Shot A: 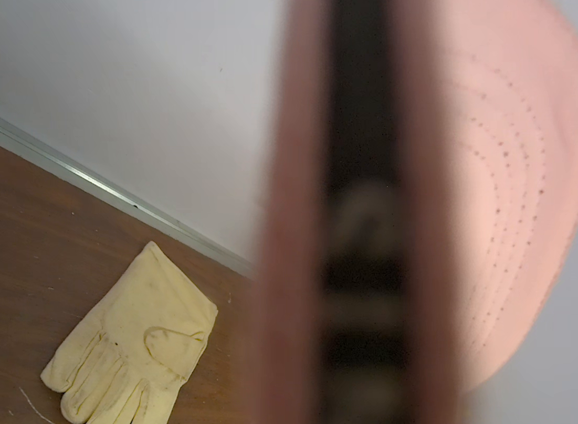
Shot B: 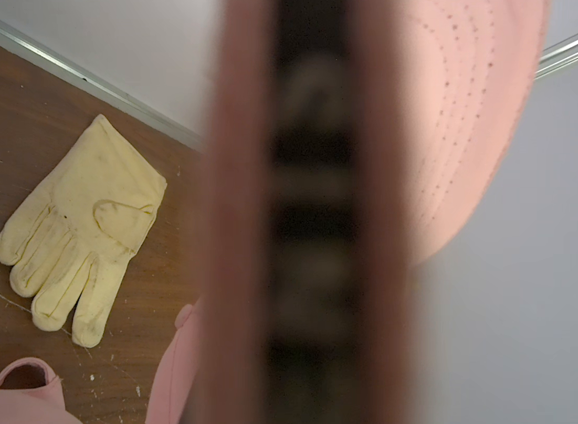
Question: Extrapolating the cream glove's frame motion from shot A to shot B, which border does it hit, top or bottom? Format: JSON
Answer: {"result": "top"}

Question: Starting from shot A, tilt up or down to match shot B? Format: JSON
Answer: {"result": "down"}

